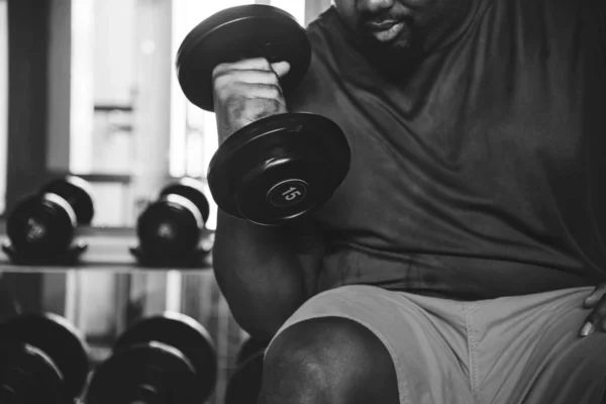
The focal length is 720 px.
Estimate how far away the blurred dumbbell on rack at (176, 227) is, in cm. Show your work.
Opposite edges: (182, 178), (182, 266)
Physical size ≈ 31.2 cm
Size in pixels = 266 − 178 = 88 px
Depth = focal length × physical size / size in pixels = 720 × 31.2 / 88 = 255.3 cm
